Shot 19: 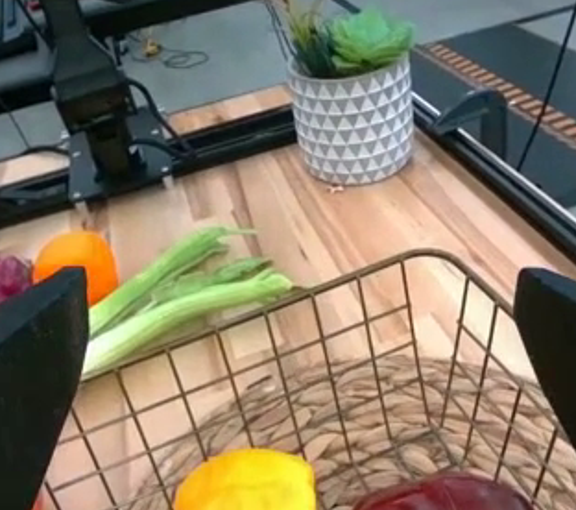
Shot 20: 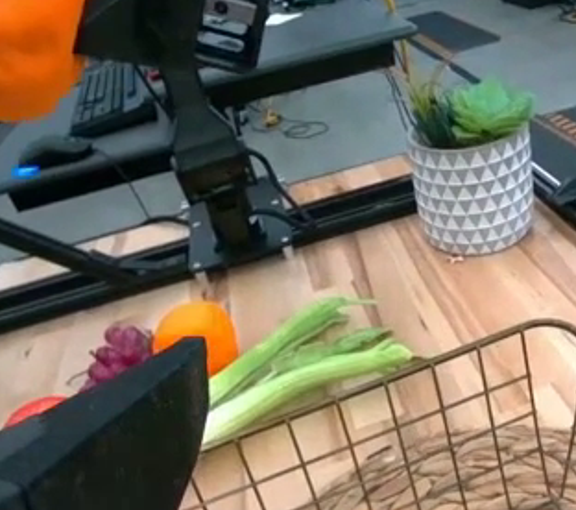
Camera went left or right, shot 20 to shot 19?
right
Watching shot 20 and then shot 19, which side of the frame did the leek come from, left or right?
right
